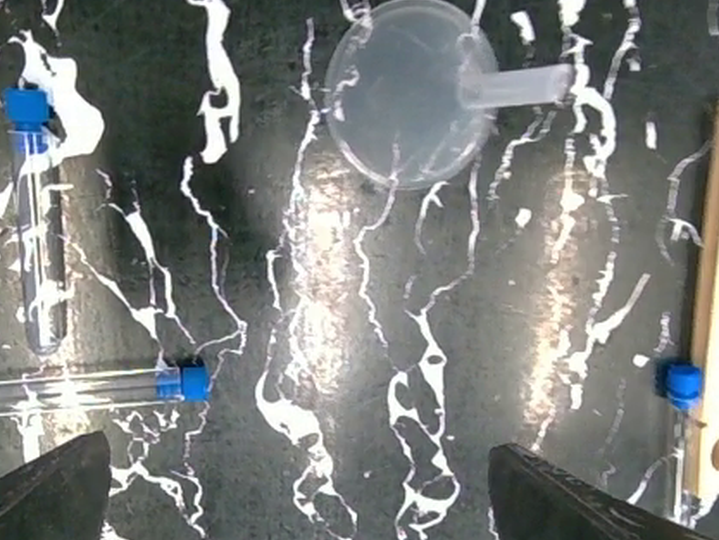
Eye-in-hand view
Q: How far is it, along the gripper's heading, from the fingertips to the tube at (85, 390), in inches? Number only.
A: 2.9
Q: For alignment with the tube at (85, 390), would you move the gripper left or right?
A: left
